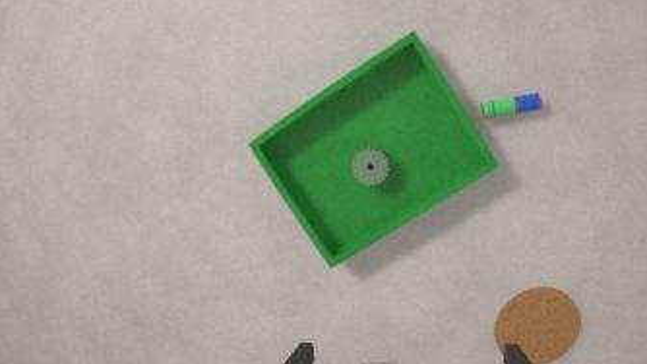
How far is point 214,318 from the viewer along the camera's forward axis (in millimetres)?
457

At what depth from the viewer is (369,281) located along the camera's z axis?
0.410 metres

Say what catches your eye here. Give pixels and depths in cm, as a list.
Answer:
- tray [388, 122]: 37.8 cm
- coaster [539, 324]: 37.7 cm
- battery [512, 105]: 34.1 cm
- gear [369, 171]: 37.3 cm

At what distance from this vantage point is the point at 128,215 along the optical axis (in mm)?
459

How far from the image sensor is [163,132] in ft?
1.419

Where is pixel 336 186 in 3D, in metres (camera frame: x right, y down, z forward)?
(0.011, 0.004, 0.398)

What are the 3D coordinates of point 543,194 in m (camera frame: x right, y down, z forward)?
(0.191, 0.011, 0.361)

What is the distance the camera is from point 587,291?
0.365 m

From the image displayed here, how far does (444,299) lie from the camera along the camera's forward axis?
1.304 ft

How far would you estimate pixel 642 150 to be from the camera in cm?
33.2

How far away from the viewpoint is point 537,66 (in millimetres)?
344
